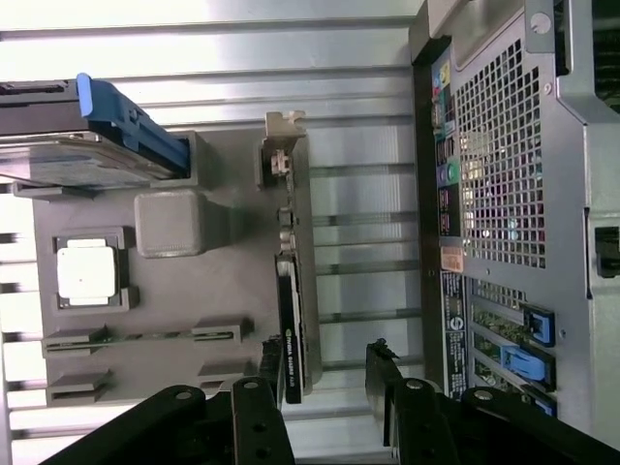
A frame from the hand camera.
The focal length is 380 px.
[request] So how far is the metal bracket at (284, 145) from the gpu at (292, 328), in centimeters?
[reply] About 10.7 centimeters, straight-line.
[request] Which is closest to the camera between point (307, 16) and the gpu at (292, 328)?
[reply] Pretty sure it's the gpu at (292, 328).
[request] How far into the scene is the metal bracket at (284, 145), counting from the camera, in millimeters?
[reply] Somewhere near 207 millimeters.
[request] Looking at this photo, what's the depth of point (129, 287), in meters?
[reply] 0.288 meters, roughly.
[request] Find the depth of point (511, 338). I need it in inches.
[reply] Roughly 8.2 inches from the viewpoint.
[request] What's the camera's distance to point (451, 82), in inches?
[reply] Point (451, 82) sits about 10.1 inches away.
